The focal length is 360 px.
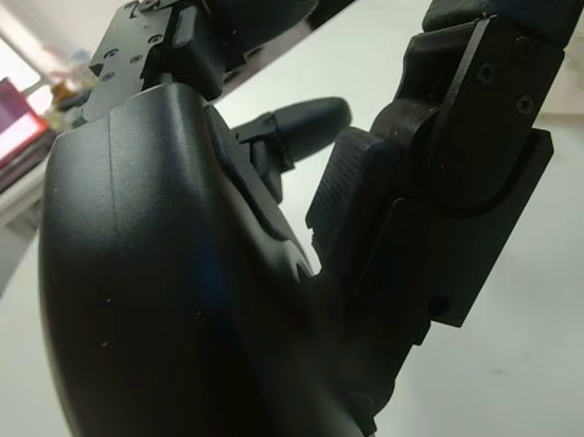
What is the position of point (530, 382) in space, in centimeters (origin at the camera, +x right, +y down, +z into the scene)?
(8.6, 5.9, 13.0)

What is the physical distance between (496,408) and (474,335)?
28 mm

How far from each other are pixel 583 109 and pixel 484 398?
0.563 feet

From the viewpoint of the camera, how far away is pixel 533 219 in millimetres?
169

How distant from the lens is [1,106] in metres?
1.188

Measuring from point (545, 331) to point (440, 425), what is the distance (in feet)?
0.176

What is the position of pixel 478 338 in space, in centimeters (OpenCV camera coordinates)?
(7.6, 4.9, 14.9)

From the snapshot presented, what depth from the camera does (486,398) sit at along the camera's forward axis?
13.5 cm

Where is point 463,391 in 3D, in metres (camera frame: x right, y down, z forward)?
(0.065, 0.065, 0.140)

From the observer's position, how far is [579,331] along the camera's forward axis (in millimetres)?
131

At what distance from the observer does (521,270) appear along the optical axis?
15.7 centimetres

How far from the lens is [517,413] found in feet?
0.416

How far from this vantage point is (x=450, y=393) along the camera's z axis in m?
0.143

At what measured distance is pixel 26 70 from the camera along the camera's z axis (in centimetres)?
261.0

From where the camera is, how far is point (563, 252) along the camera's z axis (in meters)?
0.152
